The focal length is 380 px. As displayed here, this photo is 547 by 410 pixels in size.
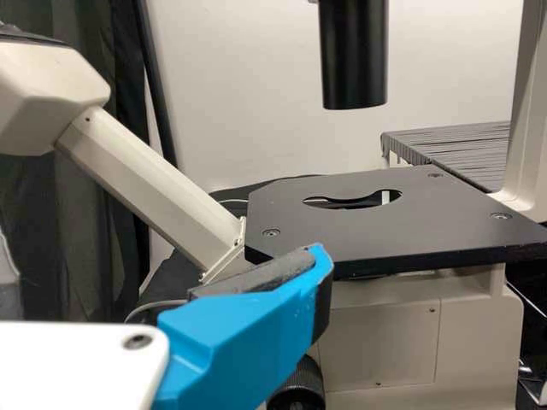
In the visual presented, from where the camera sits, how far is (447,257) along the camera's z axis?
20.7 cm
